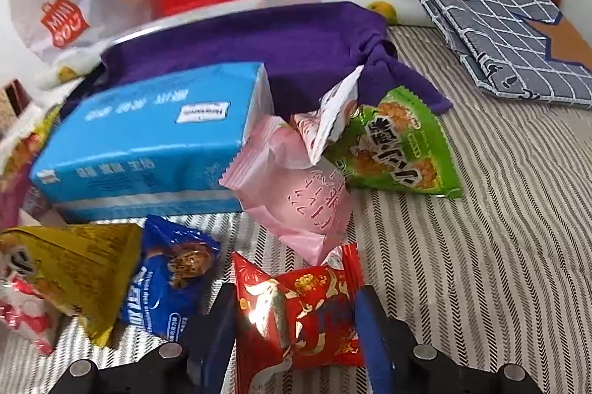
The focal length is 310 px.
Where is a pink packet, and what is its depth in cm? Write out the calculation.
Location: (301, 201)
Opposite edges: (262, 225), (314, 164)
Span in pixels = √((314 - 262)² + (225 - 164)²) = 80 px
Actual span ≈ 3.7 cm
Depth = focal length · actual span / span in pixels = 310 · 3.7 / 80 = 14.3 cm
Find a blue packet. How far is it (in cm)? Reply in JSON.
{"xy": [178, 256], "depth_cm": 14.5}
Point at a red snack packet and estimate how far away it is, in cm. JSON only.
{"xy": [296, 317], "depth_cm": 10.0}
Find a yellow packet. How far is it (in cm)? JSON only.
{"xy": [80, 267], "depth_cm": 11.9}
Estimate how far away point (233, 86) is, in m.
0.16
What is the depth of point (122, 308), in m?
0.14
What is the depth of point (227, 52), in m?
0.31
